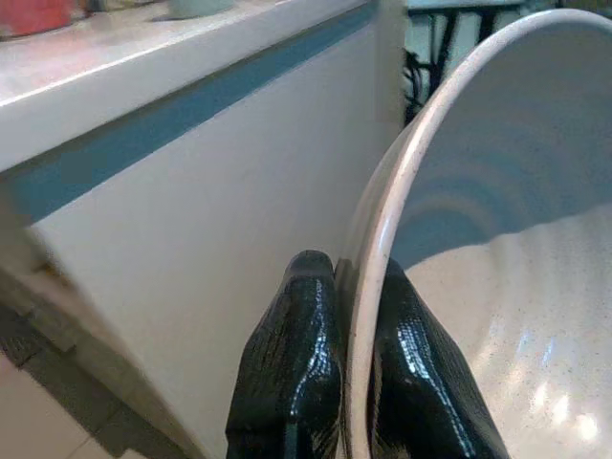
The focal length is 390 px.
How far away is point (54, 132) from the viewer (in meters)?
0.286

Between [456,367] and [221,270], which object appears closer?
[456,367]

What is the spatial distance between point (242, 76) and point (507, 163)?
376 millimetres

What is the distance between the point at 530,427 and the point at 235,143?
1.339ft

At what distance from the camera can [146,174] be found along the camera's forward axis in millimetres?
378

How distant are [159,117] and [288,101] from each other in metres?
0.205

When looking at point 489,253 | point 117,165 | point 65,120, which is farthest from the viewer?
point 117,165

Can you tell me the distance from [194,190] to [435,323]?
402 millimetres

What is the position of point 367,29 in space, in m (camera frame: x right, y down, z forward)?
(0.097, -0.338, 0.647)

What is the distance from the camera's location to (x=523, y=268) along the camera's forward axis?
0.153 m

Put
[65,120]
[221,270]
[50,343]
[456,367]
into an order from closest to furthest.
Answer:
1. [456,367]
2. [65,120]
3. [221,270]
4. [50,343]

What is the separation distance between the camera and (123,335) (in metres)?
0.408

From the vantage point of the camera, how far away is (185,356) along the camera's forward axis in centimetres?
49.8

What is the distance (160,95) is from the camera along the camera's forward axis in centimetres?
35.6

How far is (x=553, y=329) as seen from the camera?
5.98 inches

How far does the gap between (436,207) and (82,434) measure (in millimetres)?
1052

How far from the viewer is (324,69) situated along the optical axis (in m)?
0.576

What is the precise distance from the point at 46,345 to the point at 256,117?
2.460 ft

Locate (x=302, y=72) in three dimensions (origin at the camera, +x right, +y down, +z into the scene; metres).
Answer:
(-0.009, -0.219, 0.535)

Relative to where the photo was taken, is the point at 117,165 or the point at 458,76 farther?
the point at 117,165

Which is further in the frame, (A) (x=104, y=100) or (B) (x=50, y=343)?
(B) (x=50, y=343)

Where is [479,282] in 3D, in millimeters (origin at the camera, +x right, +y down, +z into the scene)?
(66, 20, 150)

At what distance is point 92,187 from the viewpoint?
336mm
